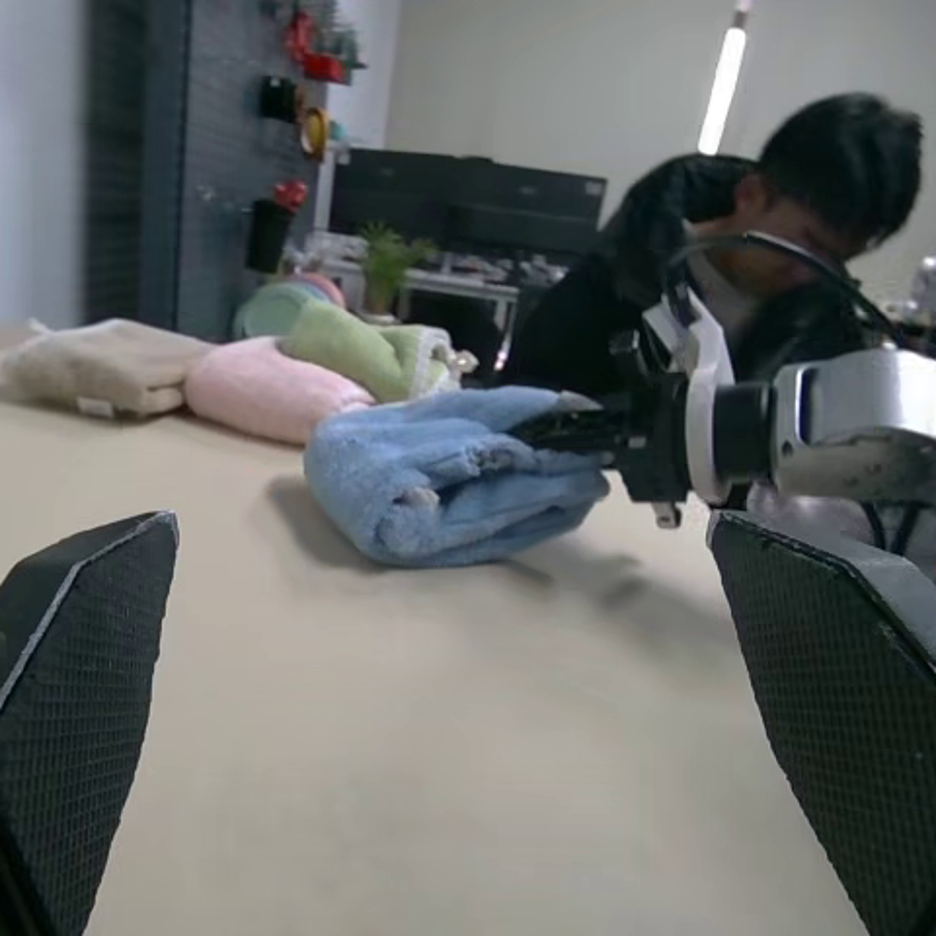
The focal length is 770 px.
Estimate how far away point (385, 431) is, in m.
0.422
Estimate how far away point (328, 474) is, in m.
0.403
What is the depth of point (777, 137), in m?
0.876
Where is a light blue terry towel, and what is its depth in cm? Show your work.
Pixel: (426, 482)
Endpoints: (322, 506), (576, 455)
Span in pixels = sqrt((576 - 322)**2 + (506 - 455)**2) = 259 px
Actual span ~ 13.3 cm
Depth = focal length * actual span / span in pixels = 770 * 13.3 / 259 = 39.5 cm
